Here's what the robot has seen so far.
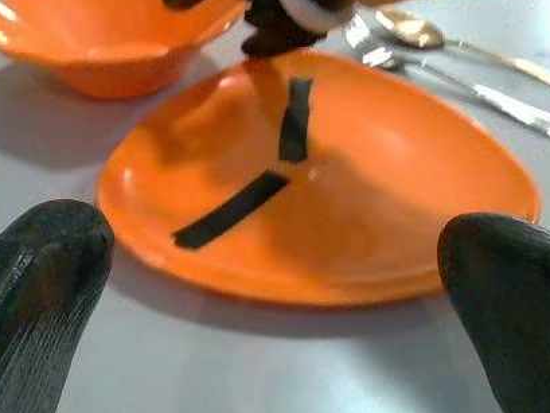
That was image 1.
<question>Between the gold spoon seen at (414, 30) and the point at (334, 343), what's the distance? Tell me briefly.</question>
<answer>Roughly 31.6 centimeters.</answer>
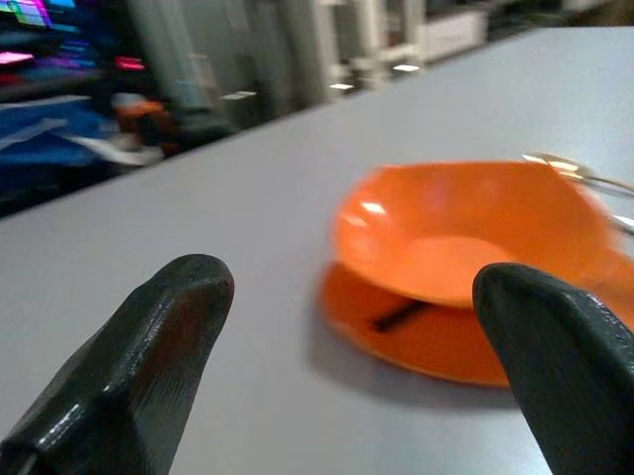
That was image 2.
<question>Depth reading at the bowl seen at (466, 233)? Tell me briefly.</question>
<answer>Roughly 35.1 centimeters.</answer>
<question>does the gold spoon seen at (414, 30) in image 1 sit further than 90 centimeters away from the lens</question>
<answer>nope</answer>
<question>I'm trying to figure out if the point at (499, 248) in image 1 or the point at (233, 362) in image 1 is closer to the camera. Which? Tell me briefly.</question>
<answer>The point at (499, 248) in image 1, it seems.</answer>
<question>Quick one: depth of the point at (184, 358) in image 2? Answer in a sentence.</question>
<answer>That's 7.7 centimeters.</answer>
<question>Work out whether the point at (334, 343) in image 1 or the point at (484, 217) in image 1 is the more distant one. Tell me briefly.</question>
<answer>Probably the point at (334, 343) in image 1.</answer>
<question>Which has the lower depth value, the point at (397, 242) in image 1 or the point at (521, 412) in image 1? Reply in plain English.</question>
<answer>The point at (521, 412) in image 1, by the look of it.</answer>
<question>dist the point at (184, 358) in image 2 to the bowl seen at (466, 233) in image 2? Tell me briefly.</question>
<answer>Just about 31.6 centimeters.</answer>
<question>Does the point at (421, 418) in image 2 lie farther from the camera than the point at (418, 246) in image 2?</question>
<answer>nope</answer>
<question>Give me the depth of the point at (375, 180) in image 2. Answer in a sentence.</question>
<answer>It's roughly 35.3 centimeters from the lens.</answer>
